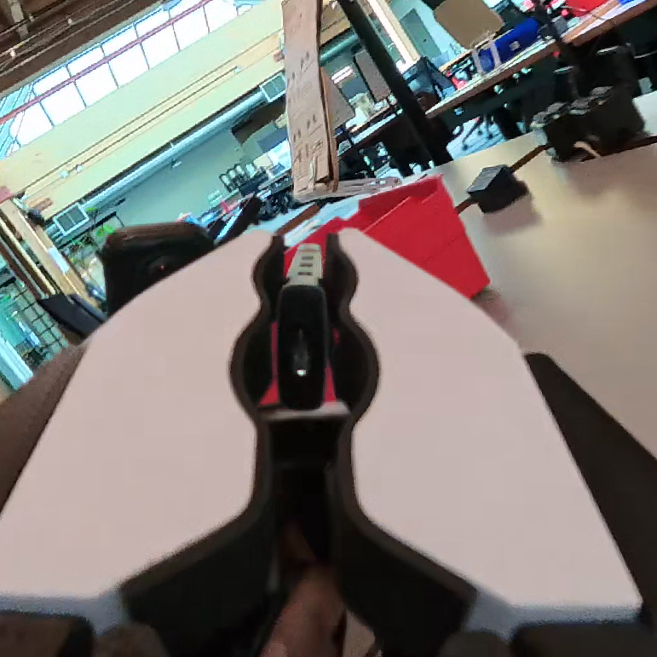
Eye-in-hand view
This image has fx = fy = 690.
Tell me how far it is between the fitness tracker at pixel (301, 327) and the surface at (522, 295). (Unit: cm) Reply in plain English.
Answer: Straight-line distance, the fitness tracker at pixel (301, 327) to the surface at (522, 295): 43.1 cm.
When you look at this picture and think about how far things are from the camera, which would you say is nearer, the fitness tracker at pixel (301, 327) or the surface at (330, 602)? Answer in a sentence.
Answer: In the depth comparison of the fitness tracker at pixel (301, 327) and the surface at (330, 602), the closer one is the fitness tracker at pixel (301, 327).
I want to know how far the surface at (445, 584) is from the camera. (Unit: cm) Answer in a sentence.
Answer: The surface at (445, 584) appears at a camera distance of 6.9 cm.
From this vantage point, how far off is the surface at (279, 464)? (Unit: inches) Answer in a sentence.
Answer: The z-distance from the camera to the surface at (279, 464) is 8.3 in.
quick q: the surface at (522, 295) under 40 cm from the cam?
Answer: Nope
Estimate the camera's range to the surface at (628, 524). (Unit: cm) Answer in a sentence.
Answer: The surface at (628, 524) appears at a camera distance of 7.5 cm.
